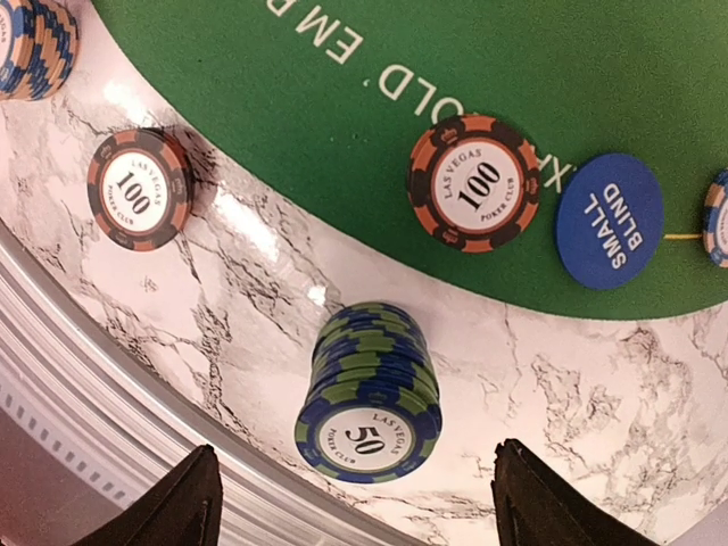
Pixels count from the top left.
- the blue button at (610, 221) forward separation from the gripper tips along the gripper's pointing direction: 4.8 cm.
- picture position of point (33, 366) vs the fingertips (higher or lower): Higher.
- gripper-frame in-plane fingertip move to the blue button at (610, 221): Right by 8.7 cm, then up by 5.3 cm.
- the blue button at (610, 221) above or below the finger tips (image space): Above.
